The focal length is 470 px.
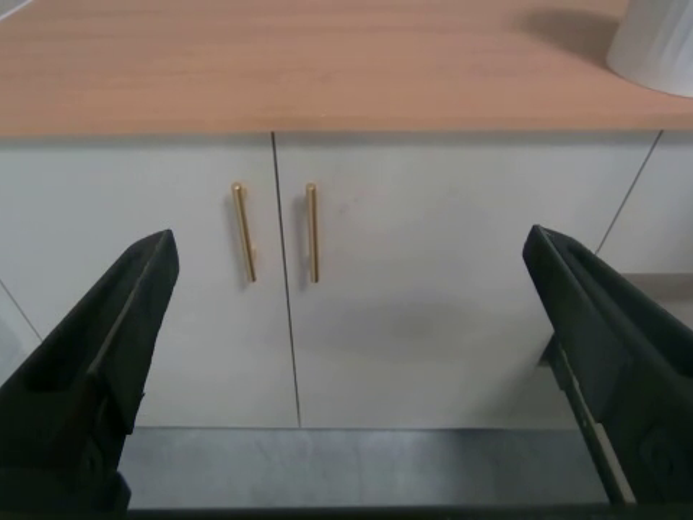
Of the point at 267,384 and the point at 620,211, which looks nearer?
the point at 620,211

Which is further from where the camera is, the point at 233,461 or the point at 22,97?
the point at 233,461

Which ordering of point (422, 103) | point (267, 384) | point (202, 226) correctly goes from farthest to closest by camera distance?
point (267, 384), point (202, 226), point (422, 103)

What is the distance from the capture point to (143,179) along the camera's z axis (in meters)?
0.507

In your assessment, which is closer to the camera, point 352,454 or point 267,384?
point 267,384

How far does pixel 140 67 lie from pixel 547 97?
0.452 meters

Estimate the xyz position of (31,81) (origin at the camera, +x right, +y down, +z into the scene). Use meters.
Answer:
(-0.354, -0.200, 0.511)

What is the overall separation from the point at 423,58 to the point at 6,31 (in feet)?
1.914

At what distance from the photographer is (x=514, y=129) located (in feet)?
1.552

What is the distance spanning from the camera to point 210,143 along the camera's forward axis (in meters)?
0.482

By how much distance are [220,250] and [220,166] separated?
12.4 cm

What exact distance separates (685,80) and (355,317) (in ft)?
1.537

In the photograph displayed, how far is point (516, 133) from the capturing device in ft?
1.636

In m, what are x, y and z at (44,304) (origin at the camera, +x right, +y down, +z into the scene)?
(-0.424, 0.061, 0.636)

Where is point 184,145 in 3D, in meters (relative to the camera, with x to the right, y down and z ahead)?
(-0.168, -0.119, 0.481)

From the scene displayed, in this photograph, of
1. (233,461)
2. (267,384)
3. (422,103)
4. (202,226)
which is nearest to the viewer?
(422,103)

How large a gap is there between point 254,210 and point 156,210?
11.3 centimetres

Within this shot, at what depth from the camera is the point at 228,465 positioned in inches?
39.03

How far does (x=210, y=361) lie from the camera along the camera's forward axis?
2.499 ft

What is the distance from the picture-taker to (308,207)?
52.4cm

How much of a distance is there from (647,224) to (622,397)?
610 mm

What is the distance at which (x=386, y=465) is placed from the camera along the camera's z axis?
3.319 ft

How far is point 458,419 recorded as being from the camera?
95.1 centimetres
